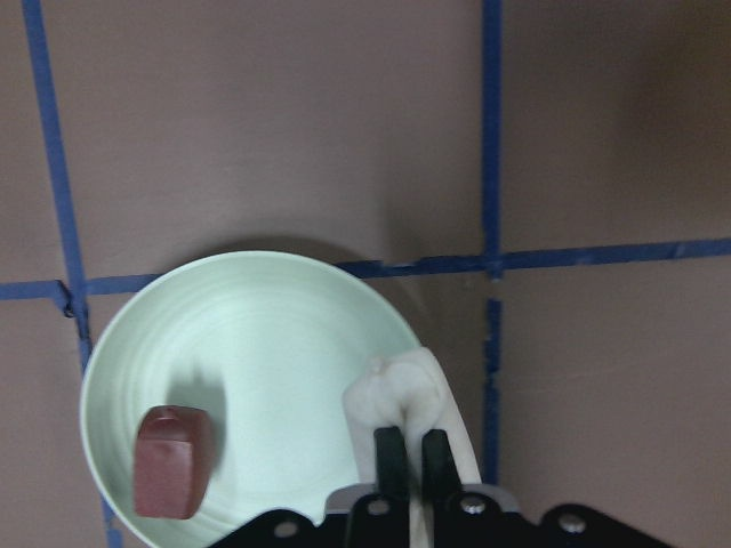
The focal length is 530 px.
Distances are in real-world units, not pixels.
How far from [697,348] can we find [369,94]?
24.1 centimetres

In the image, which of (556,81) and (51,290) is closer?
(556,81)

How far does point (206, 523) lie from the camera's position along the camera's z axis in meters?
0.32

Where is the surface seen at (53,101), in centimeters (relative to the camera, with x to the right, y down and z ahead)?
(-17.1, -9.5, 28.5)

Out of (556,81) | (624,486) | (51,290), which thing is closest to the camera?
(556,81)

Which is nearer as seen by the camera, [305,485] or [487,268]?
[487,268]

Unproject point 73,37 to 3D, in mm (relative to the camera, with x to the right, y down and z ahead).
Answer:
(-156, -126, 279)

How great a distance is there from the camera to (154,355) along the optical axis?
30.6cm

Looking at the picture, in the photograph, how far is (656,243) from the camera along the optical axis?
0.983ft

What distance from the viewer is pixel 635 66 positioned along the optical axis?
0.920 feet

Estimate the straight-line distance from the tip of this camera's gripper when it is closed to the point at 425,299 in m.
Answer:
0.15

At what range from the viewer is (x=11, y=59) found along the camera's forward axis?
281mm

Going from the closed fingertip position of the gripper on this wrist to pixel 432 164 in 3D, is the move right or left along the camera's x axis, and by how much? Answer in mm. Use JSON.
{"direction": "right", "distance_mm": 23}

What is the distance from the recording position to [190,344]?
307 millimetres

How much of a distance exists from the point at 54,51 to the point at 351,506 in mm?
286

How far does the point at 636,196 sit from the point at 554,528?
23.9cm

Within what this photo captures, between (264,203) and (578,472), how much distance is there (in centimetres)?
25.1

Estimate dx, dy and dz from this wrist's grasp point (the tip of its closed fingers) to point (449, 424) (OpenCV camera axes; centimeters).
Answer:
(1.4, -0.8, 1.5)

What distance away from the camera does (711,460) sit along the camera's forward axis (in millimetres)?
327

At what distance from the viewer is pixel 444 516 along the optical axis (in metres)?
0.11

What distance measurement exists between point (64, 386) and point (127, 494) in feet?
0.25

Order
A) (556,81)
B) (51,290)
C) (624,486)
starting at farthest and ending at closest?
(624,486) → (51,290) → (556,81)

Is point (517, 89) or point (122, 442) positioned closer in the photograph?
point (517, 89)

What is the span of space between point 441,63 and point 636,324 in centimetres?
18.6

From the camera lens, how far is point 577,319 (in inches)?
12.15

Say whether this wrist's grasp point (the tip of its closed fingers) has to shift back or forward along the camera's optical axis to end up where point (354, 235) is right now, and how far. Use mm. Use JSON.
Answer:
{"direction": "forward", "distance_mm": 139}

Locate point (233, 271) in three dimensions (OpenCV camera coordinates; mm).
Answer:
(-73, -3, 286)
